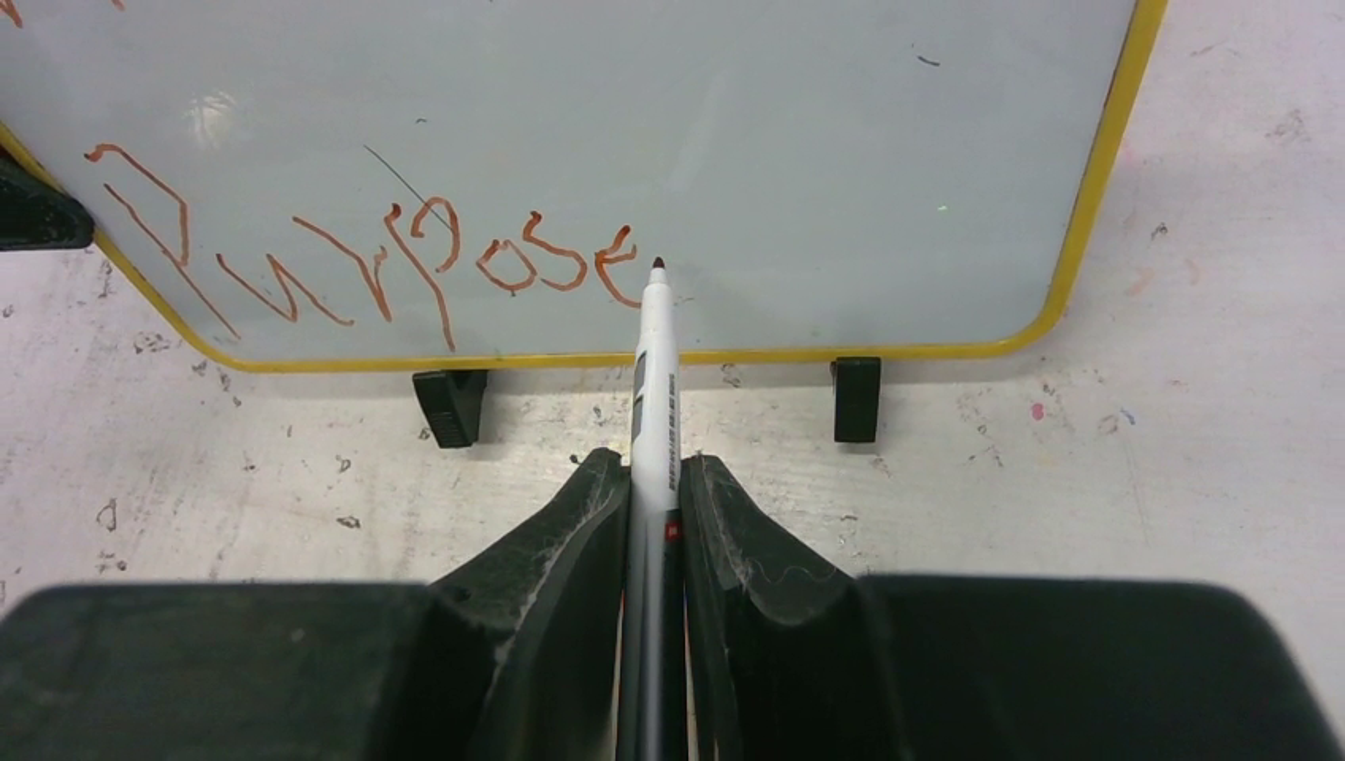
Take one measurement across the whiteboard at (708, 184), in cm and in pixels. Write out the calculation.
Real size ≈ 29.2 cm
Endpoints: (59, 184), (1103, 184)
Size in pixels = 1103 - 59 = 1044 px
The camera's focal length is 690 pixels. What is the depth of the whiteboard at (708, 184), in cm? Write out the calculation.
Distance = focal length · real size / size in pixels = 690 · 29.2 / 1044 = 19.3 cm
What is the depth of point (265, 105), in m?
0.181
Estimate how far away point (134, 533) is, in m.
0.290
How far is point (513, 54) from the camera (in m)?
0.162
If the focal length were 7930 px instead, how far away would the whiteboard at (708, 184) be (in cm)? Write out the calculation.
Distance = focal length · real size / size in pixels = 7930 · 29.2 / 1044 = 221.8 cm
